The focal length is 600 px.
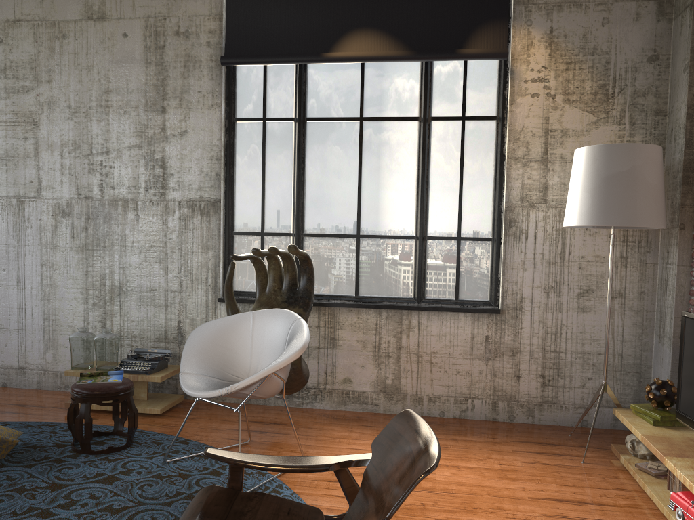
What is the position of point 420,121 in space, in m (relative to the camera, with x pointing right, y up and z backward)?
(0.64, 1.38, -5.23)

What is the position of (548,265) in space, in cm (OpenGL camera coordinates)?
(169, 12, -505)

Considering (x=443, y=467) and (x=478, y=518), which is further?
(x=443, y=467)

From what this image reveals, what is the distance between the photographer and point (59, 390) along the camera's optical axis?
5.83 m

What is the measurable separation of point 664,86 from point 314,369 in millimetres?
3750

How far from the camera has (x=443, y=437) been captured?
15.5ft

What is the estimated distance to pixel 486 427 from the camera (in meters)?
5.01

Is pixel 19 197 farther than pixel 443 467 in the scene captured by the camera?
Yes

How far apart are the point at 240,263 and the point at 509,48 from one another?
3.01 meters

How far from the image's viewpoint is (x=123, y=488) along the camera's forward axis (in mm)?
3625

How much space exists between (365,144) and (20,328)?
12.4 feet

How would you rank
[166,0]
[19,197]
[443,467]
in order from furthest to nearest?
[19,197]
[166,0]
[443,467]

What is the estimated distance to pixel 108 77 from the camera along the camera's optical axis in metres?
5.56

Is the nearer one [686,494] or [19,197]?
[686,494]

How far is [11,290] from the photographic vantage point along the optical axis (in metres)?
5.85

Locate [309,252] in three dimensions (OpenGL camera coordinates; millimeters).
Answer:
(-343, 241, -5472)

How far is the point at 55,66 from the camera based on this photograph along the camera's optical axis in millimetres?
5633

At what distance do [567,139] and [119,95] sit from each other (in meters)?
4.01

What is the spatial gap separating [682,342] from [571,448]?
1264 millimetres

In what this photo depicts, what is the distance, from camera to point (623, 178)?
4079 millimetres

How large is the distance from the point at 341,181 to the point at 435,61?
1.31m

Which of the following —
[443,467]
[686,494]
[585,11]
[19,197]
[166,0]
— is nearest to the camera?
[686,494]

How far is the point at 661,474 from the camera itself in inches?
150
